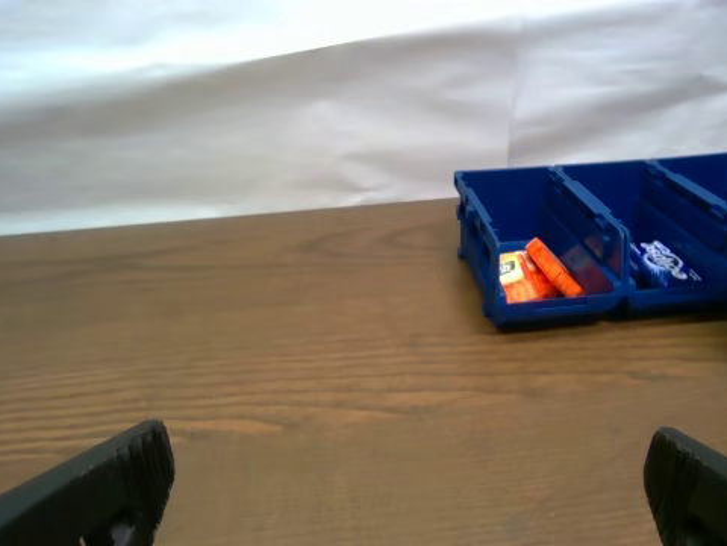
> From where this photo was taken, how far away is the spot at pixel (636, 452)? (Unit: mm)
about 280mm
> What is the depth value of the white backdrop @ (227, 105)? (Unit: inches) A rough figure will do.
about 22in
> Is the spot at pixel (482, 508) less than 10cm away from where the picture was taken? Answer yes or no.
no
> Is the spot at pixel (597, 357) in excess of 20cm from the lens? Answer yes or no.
yes
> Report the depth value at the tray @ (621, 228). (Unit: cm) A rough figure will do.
about 35cm
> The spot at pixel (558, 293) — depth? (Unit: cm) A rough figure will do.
about 39cm
